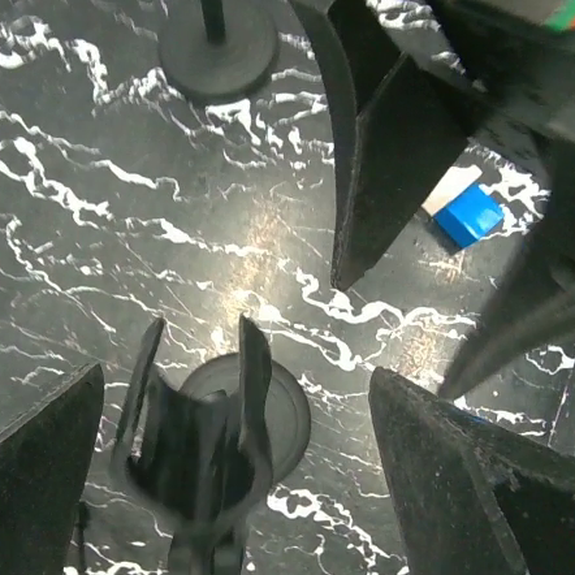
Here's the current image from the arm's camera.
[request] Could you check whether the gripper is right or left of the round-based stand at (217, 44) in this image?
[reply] Right
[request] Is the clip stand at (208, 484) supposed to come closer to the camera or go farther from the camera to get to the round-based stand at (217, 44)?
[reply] Farther
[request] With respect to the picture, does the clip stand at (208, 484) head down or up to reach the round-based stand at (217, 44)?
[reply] Up
